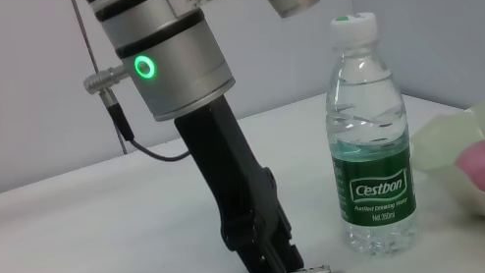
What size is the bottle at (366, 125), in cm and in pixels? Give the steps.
True size ≈ 17.9 cm
Edges: (351, 14), (385, 253)
Apparent size = √((385 - 351)² + (253 - 14)²) = 241 px
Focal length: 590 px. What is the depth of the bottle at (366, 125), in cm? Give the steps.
Depth = focal length · true size / apparent size = 590 · 17.9 / 241 = 43.8 cm
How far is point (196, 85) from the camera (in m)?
0.34
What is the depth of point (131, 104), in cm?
82.5
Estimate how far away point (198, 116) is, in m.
0.35
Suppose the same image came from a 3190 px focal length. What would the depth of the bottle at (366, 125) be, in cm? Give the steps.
Depth = focal length · true size / apparent size = 3190 · 17.9 / 241 = 236.9 cm
